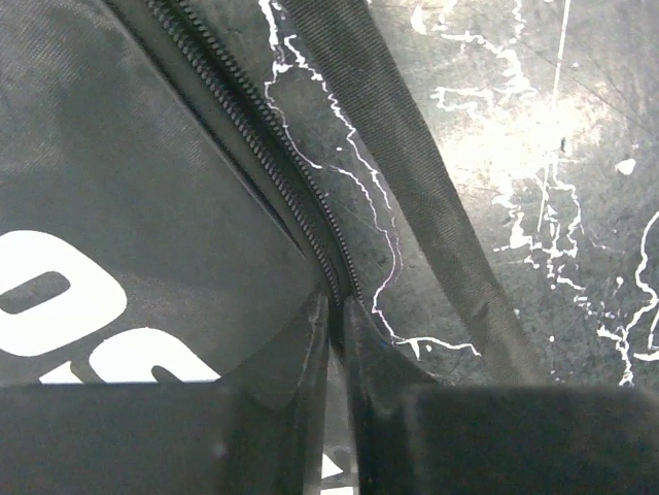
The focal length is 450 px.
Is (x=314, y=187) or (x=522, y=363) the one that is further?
(x=522, y=363)

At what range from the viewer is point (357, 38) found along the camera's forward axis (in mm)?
118

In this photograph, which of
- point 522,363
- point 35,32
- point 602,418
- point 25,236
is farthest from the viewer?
point 522,363

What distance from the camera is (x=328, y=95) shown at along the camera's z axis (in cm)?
12.5

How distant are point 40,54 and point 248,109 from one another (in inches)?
2.18

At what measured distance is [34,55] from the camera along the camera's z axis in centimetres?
11.8

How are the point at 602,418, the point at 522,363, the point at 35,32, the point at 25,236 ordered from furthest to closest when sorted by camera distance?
the point at 522,363
the point at 25,236
the point at 35,32
the point at 602,418

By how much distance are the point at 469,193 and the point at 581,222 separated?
3.8 centimetres

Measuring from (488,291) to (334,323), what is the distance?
5.4 cm

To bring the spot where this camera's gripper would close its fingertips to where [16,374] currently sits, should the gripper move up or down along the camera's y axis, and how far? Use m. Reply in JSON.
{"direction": "down", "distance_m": 0.027}

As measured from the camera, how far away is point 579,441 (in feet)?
0.100

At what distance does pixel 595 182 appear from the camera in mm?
132

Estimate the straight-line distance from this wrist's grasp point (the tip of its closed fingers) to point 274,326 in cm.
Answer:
2.3

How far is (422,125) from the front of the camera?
0.417 ft

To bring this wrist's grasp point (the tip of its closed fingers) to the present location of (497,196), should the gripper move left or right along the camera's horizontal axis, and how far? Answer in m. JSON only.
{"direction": "right", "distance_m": 0.050}

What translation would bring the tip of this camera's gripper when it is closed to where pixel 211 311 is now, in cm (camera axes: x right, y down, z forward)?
(-4.2, 0.3, 0.3)

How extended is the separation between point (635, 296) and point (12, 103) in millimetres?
201

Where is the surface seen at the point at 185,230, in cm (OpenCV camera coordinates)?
(-4.4, -0.5, 13.9)

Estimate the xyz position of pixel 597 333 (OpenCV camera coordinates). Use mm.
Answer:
(96, 31, 155)

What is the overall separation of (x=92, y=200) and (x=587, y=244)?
155 mm

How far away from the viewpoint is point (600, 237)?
5.51 inches

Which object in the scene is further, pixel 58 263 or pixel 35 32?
pixel 58 263

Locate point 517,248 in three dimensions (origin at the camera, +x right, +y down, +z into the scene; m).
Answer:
(0.061, 0.000, 0.142)

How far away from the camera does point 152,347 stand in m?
0.159

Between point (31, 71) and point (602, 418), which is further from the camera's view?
point (31, 71)

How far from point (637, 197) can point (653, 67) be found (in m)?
0.038

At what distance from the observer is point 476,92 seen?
4.84 inches
